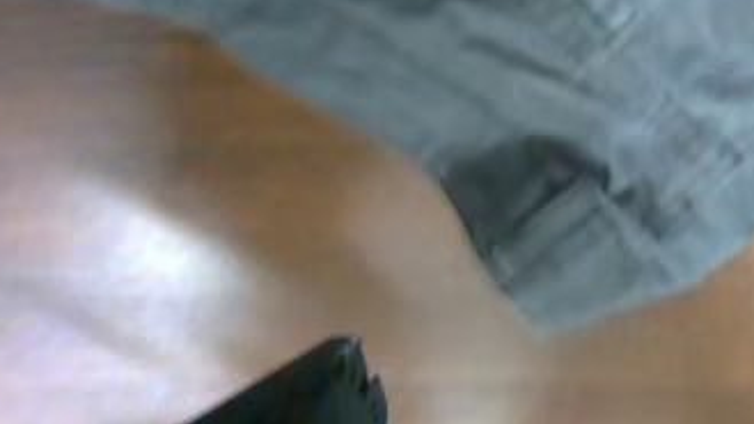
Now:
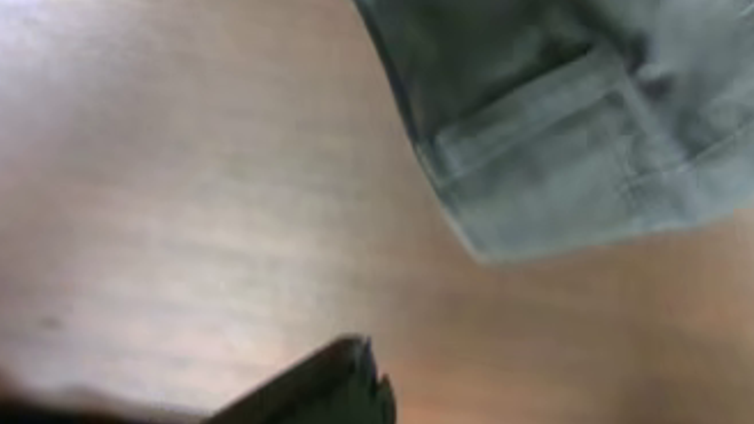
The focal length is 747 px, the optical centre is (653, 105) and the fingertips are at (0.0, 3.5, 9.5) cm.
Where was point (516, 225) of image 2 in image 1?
[553, 303]
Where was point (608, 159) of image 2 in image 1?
[603, 249]
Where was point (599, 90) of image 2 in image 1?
[586, 205]
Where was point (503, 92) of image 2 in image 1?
[527, 217]
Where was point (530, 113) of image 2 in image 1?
[546, 228]
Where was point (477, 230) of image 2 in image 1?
[529, 309]
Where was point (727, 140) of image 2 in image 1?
[679, 222]
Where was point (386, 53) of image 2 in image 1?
[459, 210]
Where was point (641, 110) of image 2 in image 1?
[616, 213]
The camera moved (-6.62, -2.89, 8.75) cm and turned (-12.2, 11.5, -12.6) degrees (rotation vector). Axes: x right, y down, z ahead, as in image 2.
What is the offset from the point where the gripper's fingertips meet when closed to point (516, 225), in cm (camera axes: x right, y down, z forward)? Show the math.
In image 1: (553, 303)
Lens distortion: small
Corrected for the turn = (553, 303) rotated by (12.2, -11.5, 12.6) degrees = (375, 103)
Disparity in x = 375 - 516 = -141 px
Pixels from centre = 375 - 653 = -278 px
Depth = (focal length * move right - pixels from centre * move ahead) / disparity = (747 * (-6.62) - (-278) * 8.75) / (-141) = (-4945.14 - (-2432.5)) / (-141) = -2512.64 / (-141) = 17.8 cm
Right of the camera = (x - centre x) * depth / focal length = (516 - 653) * 17.8 / 747 = -3.3 cm
Down from the camera = (y - centre y) * depth / focal length = (225 - 105) * 17.8 / 747 = 2.9 cm
Offset = (right, down, depth) - fingertips = (-3.3, 2.9, 17.8) - (0.0, 3.5, 9.5) = (-3.3, -0.6, 8.3) cm
If I closed now, would that point be between the fingertips? no
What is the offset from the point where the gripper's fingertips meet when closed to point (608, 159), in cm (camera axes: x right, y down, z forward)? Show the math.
In image 1: (603, 249)
Lens distortion: small
Corrected for the turn = (603, 249) rotated by (12.2, -11.5, 12.6) degrees = (437, 60)
Disparity in x = 437 - 608 = -171 px
Pixels from centre = 437 - 653 = -216 px
Depth = (focal length * move right - pixels from centre * move ahead) / disparity = (747 * (-6.62) - (-216) * 8.75) / (-171) = (-4945.14 - (-1890)) / (-171) = -3055.14 / (-171) = 17.9 cm
Right of the camera = (x - centre x) * depth / focal length = (608 - 653) * 17.9 / 747 = -1.1 cm
Down from the camera = (y - centre y) * depth / focal length = (159 - 105) * 17.9 / 747 = 1.3 cm
Offset = (right, down, depth) - fingertips = (-1.1, 1.3, 17.9) - (0.0, 3.5, 9.5) = (-1.1, -2.2, 8.4) cm
If I closed now, would that point be between the fingertips? no
